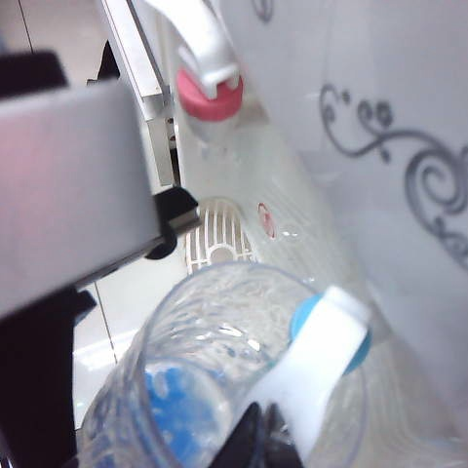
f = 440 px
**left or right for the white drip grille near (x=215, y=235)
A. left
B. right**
A. left

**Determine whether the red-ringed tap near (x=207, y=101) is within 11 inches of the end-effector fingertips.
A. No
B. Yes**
B. Yes

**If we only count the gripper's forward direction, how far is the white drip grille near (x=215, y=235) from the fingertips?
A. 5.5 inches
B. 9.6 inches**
B. 9.6 inches

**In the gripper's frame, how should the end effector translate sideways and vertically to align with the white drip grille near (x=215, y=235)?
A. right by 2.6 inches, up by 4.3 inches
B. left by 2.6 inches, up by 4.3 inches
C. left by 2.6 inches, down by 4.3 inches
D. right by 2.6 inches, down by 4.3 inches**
C. left by 2.6 inches, down by 4.3 inches

